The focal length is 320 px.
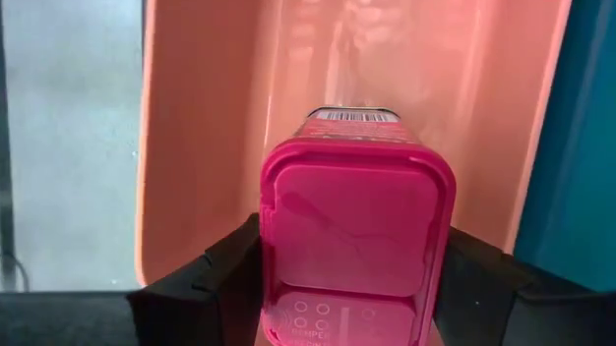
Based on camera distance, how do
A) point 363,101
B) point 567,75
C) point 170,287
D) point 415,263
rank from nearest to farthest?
point 170,287 → point 415,263 → point 567,75 → point 363,101

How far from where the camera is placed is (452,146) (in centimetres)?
16.7

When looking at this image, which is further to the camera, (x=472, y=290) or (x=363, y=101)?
(x=363, y=101)

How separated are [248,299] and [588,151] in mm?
132

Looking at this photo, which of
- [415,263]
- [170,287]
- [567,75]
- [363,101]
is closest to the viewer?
[170,287]

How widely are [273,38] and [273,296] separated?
0.477 ft

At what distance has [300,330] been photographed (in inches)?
3.56

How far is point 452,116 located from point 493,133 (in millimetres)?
25

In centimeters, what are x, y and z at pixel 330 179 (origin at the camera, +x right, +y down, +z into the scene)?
(0.5, 0.2, 7.8)

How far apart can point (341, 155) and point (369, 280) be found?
0.04 meters

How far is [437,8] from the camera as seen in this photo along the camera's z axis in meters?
0.16

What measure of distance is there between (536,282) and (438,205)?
24 millimetres

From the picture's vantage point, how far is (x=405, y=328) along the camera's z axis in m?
0.09

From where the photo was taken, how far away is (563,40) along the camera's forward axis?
12.1 cm

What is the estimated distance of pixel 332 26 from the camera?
0.18 metres

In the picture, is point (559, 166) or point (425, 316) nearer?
point (425, 316)

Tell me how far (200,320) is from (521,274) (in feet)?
0.20

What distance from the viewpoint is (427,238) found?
0.08m

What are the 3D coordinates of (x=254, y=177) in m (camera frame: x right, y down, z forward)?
(-0.032, 0.003, 0.189)

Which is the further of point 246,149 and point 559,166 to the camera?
point 246,149

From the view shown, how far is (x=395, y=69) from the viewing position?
6.75 inches

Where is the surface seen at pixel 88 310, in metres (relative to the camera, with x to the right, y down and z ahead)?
(-0.025, 0.015, 0.035)

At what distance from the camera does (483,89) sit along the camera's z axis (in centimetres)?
15.5
